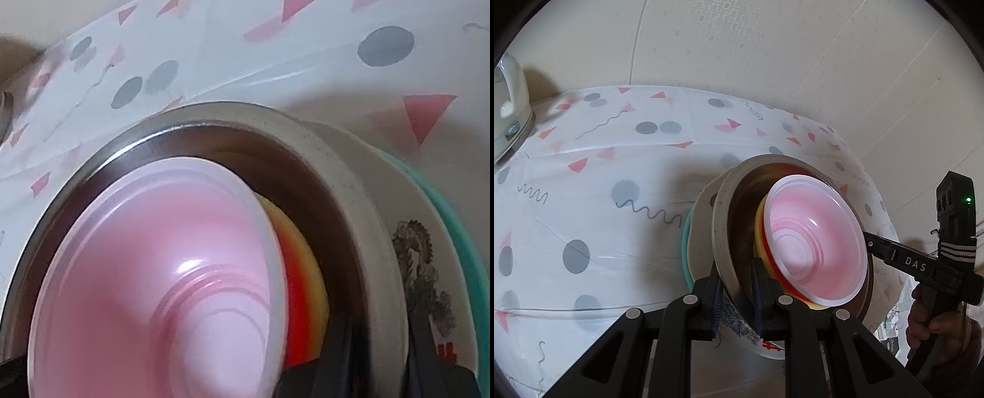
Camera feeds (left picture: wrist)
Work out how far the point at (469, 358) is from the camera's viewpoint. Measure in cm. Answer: Depth: 11.4 centimeters.
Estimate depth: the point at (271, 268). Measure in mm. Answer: Roughly 117 millimeters from the viewpoint.
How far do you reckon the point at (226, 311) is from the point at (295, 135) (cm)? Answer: approx 7.3 centimeters
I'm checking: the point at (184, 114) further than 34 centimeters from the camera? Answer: no
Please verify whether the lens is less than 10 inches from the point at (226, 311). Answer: yes
